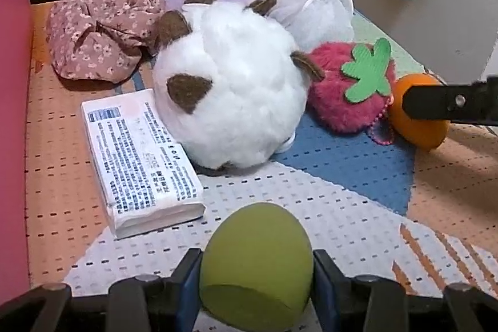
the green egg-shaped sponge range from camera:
5.0 inches.
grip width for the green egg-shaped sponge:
1.4 inches.
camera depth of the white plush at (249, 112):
7.2 inches.
